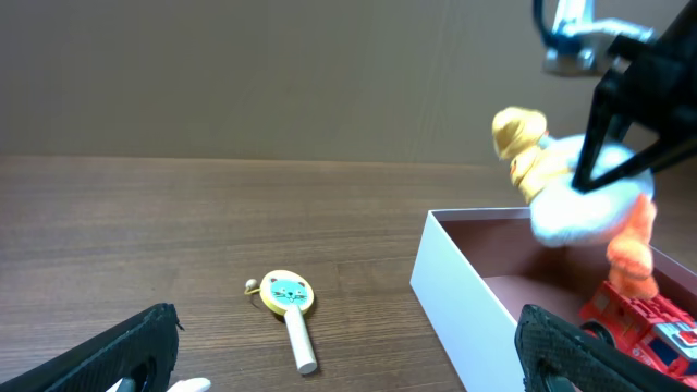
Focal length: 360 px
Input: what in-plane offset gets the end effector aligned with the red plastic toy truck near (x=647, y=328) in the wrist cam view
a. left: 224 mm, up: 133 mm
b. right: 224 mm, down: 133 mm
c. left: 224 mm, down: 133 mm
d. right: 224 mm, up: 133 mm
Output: b
